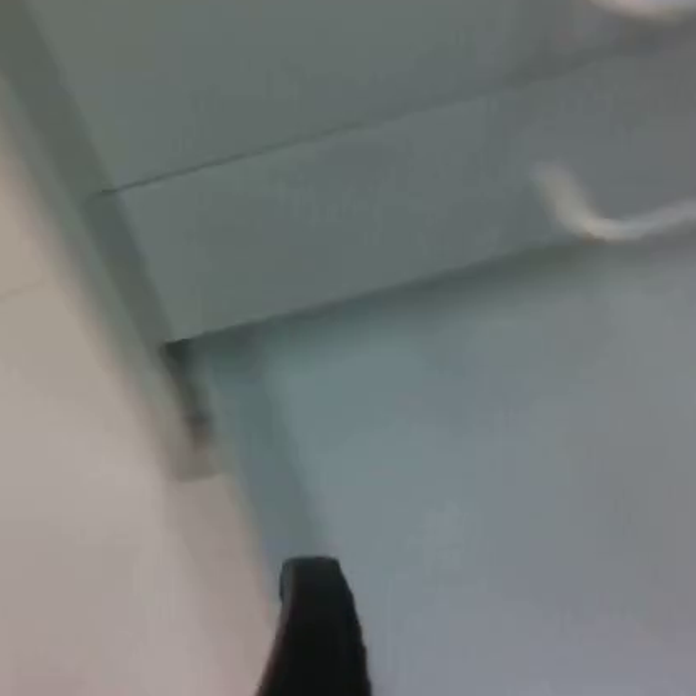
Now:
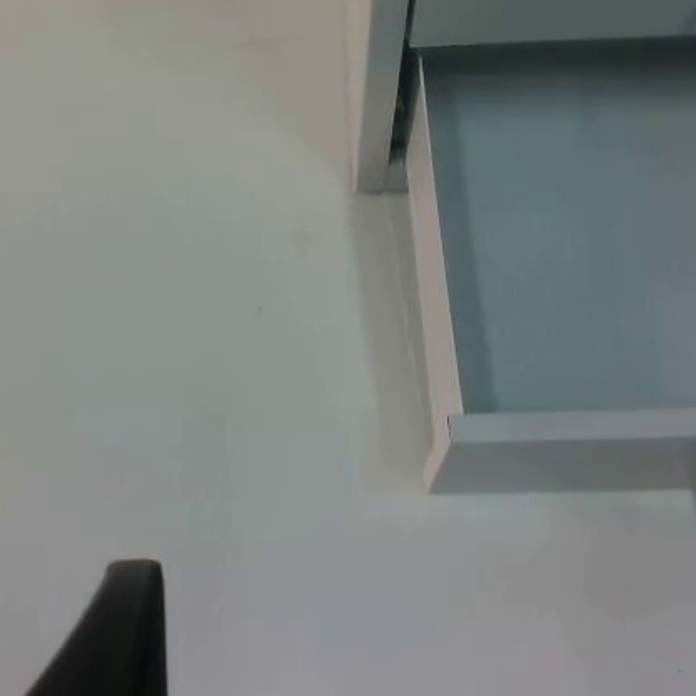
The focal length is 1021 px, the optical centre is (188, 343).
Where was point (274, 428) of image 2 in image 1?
out of view
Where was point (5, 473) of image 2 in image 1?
out of view
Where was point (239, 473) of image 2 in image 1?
out of view
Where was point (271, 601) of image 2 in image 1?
out of view
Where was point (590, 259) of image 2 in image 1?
[472, 539]
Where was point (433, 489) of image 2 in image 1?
out of view
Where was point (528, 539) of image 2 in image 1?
out of view
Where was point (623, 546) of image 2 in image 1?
out of view
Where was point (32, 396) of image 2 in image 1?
out of view
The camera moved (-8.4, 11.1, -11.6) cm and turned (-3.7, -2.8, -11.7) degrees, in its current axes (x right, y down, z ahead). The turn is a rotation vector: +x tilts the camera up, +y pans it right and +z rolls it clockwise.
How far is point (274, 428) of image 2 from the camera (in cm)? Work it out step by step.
Match in image 1: out of view, so can't triangulate
Depth ~ 46.9 cm
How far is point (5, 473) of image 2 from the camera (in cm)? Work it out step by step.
Match in image 1: out of view, so can't triangulate
Depth ~ 47.0 cm
